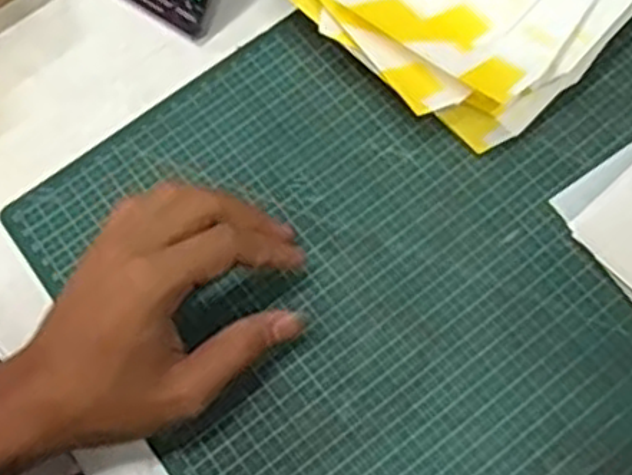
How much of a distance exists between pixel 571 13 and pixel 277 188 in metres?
0.171

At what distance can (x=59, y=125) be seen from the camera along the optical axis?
0.490 m

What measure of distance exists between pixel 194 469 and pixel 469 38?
24.4 centimetres

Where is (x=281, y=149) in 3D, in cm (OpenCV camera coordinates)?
(-1.9, -4.7, 47.9)

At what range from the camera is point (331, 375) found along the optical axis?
0.438m

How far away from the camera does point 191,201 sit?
42.4 cm

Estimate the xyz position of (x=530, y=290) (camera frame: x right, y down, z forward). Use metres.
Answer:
(0.103, 0.025, 0.448)

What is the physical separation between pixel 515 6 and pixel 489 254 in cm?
12.4

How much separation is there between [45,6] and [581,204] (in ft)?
1.046

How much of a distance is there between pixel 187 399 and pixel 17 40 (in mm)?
247

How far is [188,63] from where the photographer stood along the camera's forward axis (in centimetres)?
50.0

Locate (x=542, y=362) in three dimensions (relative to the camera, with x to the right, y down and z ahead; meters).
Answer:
(0.106, 0.058, 0.437)

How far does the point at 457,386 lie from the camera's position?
435 millimetres

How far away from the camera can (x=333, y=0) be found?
0.455m

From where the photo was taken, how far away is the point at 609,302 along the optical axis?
1.459 feet

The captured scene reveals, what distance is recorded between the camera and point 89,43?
1.672 ft

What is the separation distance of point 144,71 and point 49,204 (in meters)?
0.092

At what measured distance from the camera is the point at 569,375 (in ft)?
1.425
